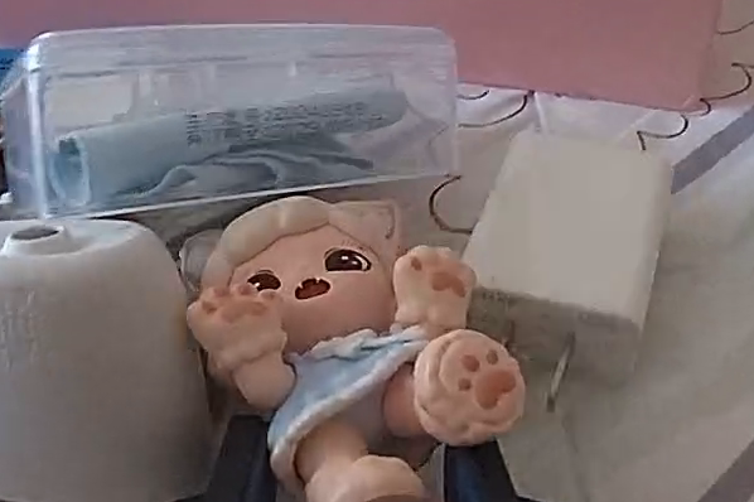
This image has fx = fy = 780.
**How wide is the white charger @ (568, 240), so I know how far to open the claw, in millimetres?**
The true width of the white charger @ (568, 240) is 37 millimetres.

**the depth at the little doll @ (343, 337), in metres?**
Along the camera's viewing axis, the little doll @ (343, 337) is 0.117 metres out.

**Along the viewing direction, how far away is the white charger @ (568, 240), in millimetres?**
Relative to the camera, the white charger @ (568, 240) sits at a depth of 152 millimetres.

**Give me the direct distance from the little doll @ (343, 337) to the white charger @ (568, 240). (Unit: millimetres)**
The Euclidean distance from the little doll @ (343, 337) to the white charger @ (568, 240) measures 59 millimetres.

